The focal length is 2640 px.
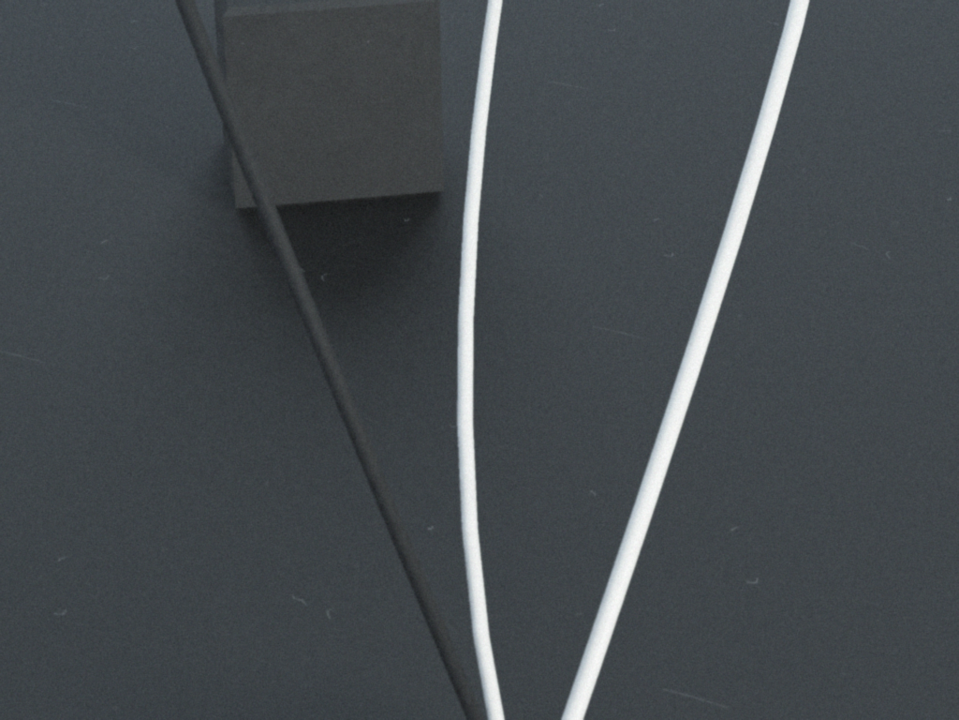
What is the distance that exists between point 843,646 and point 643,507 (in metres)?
0.127

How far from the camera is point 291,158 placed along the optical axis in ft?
2.849

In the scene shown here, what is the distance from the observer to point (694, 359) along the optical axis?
57.1cm

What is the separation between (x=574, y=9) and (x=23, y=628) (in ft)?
1.396

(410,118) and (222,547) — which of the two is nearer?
(222,547)

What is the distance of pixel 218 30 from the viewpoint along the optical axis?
88.1cm

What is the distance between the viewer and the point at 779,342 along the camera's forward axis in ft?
2.617

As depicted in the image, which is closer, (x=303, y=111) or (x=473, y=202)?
(x=473, y=202)

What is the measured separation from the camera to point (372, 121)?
34.10 inches

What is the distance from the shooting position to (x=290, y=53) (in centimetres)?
85.0

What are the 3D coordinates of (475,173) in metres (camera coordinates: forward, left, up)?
(0.589, 0.001, 0.041)

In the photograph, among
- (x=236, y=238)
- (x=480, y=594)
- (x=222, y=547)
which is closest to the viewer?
(x=480, y=594)

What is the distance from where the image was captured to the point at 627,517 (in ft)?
2.354

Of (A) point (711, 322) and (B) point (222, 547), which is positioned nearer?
(A) point (711, 322)

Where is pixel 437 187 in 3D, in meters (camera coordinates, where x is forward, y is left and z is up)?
(0.882, 0.014, 0.058)

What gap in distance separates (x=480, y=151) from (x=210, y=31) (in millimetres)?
432

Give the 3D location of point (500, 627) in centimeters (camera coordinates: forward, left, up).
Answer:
(67.5, -0.5, -6.8)

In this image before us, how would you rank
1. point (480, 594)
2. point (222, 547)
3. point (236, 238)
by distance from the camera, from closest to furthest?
1. point (480, 594)
2. point (222, 547)
3. point (236, 238)

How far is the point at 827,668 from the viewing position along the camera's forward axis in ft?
2.161

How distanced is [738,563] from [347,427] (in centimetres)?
23.2

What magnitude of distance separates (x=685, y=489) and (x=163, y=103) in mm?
307

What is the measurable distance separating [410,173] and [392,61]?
0.041 meters

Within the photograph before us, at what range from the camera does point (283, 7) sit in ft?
2.764
